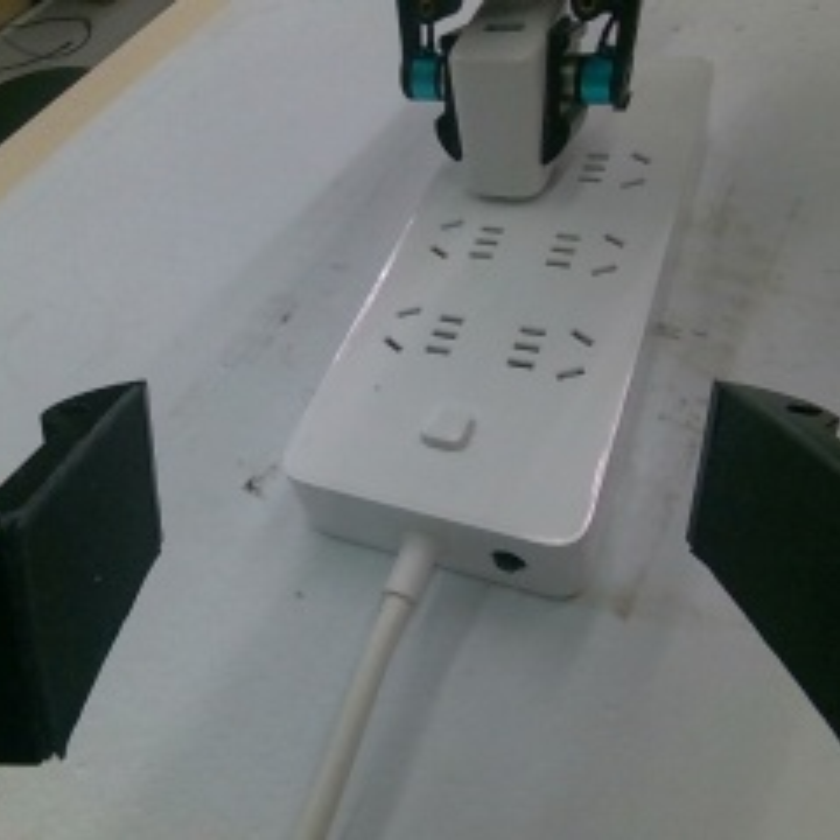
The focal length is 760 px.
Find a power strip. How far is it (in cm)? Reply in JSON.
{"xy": [456, 432], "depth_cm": 20.4}
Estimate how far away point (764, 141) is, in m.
0.294
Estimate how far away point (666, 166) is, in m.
0.254
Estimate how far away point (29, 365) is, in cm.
31.3
